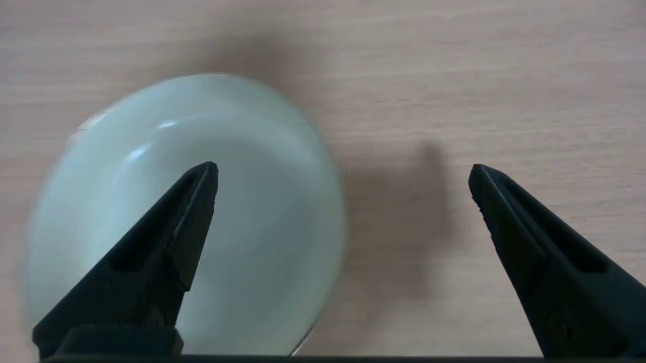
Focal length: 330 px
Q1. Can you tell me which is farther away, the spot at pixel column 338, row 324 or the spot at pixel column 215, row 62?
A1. spot at pixel column 215, row 62

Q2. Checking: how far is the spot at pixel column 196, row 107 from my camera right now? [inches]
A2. 6.9

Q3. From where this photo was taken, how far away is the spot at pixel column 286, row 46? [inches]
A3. 8.3

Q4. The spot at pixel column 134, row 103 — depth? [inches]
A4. 6.7

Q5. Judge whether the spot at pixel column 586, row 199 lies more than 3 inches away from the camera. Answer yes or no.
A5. Yes.

